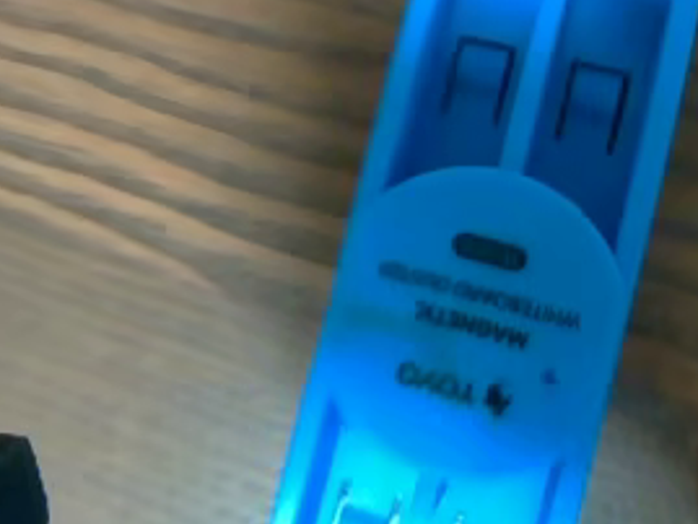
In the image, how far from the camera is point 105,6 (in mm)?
190

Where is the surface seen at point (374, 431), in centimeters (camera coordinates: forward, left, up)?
(14.9, -0.5, -2.9)

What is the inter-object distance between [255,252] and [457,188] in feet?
0.18

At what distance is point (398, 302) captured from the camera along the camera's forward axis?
0.481 ft

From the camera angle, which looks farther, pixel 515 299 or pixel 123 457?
pixel 123 457

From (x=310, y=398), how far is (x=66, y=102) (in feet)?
0.30

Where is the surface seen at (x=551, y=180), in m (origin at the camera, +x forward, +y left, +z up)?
(0.156, -0.038, 0.015)

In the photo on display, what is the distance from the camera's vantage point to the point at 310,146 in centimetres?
17.9

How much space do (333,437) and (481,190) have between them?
53 millimetres

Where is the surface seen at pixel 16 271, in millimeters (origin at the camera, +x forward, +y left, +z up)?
(194, 73, -1)

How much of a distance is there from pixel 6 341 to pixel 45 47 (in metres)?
0.07

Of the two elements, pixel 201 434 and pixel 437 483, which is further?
pixel 201 434

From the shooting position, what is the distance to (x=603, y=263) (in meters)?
0.14

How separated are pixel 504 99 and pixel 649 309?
5.0cm

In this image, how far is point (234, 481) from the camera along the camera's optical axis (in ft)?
0.59

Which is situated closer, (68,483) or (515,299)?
(515,299)

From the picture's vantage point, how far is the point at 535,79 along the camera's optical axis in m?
0.15

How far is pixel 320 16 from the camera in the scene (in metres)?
0.18

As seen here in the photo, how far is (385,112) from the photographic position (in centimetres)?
15.5

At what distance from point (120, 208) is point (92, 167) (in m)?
0.01

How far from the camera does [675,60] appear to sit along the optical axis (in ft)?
0.47
